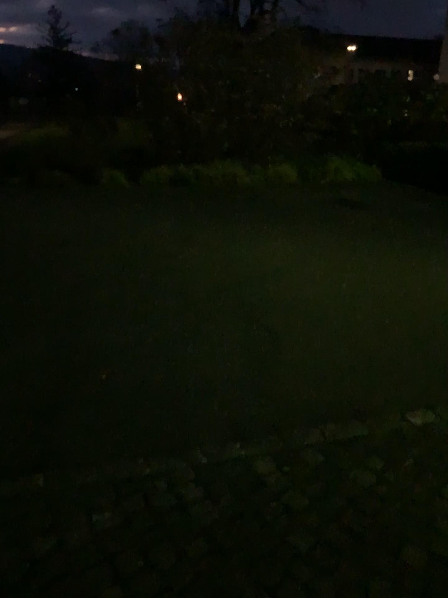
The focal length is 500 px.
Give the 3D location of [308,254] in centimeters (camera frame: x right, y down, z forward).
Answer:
(79, -35, 467)

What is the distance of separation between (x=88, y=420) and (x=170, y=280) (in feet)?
6.04

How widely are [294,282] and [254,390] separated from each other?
1.59m

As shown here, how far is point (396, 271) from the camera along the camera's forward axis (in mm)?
4340

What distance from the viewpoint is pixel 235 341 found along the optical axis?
3.07 meters

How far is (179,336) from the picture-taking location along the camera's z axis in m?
3.11

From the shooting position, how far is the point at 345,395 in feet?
8.34

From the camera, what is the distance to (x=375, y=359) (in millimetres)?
2875

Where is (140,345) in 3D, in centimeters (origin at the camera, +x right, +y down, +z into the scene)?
(-50, 32, 299)

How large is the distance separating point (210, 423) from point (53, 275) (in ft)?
7.56

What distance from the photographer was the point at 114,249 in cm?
475

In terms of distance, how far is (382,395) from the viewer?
2.54 meters

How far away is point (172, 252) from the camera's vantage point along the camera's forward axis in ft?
15.5

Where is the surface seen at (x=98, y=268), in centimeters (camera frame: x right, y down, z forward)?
(-106, -20, 424)

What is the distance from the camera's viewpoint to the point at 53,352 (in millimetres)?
2867

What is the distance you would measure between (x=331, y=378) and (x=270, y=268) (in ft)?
5.73
